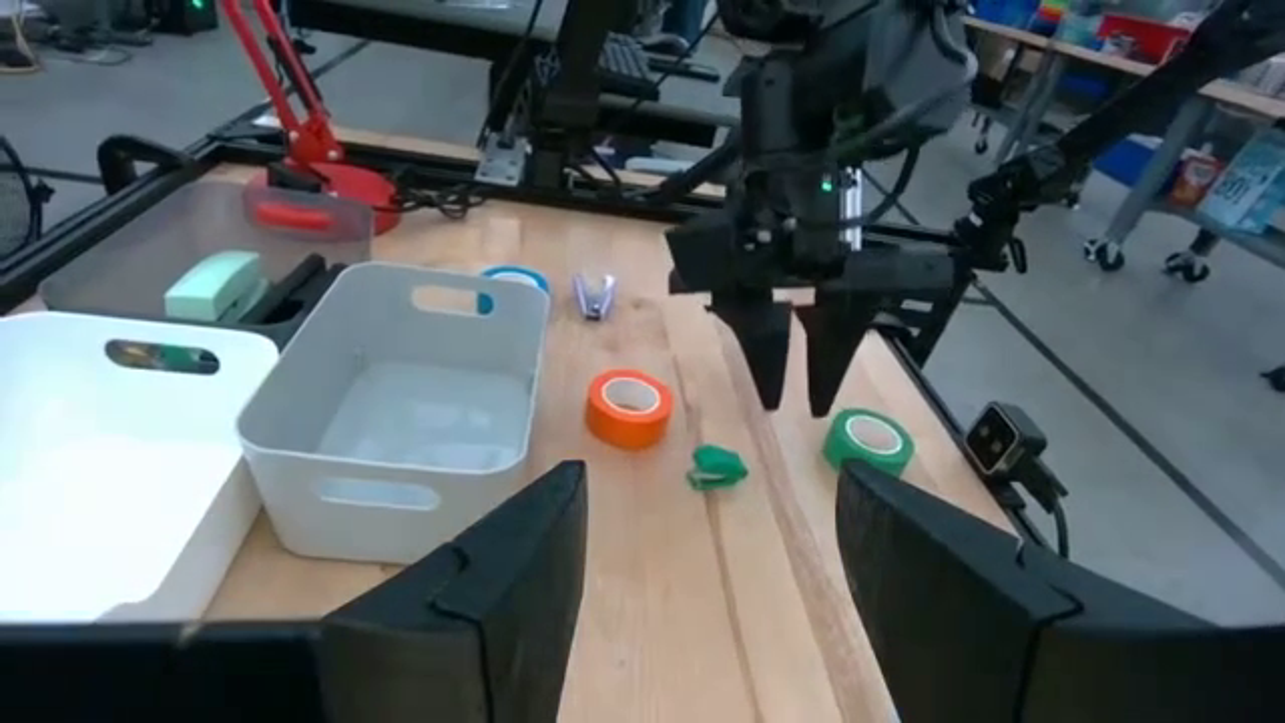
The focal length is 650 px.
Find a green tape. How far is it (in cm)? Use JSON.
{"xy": [868, 438], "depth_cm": 47.9}
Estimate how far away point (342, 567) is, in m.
0.340
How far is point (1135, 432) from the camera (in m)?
2.213
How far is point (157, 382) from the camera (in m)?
0.364
